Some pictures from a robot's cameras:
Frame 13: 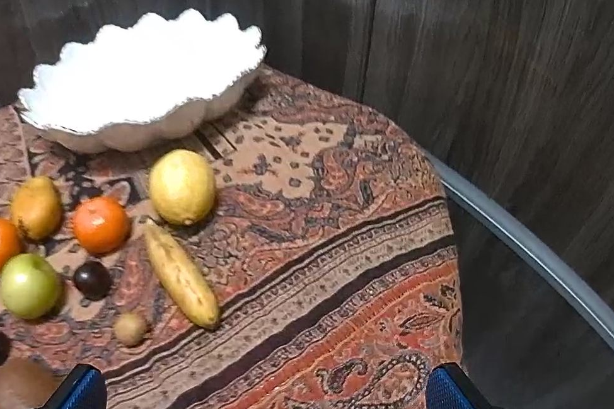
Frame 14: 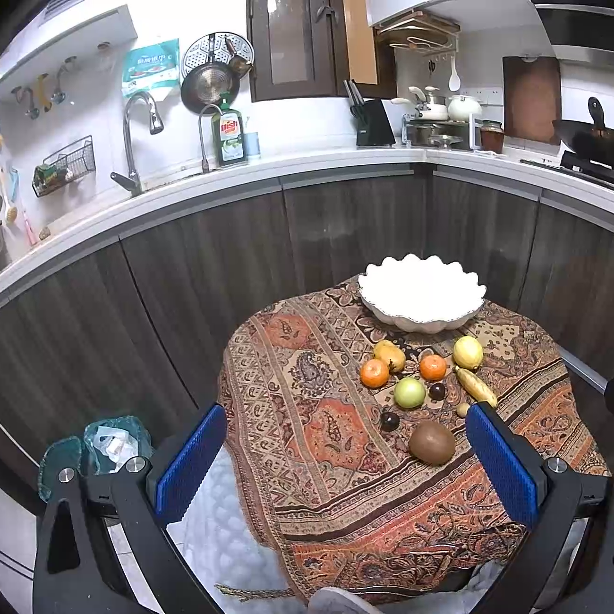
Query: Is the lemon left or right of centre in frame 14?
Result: right
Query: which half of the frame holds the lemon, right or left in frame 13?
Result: left
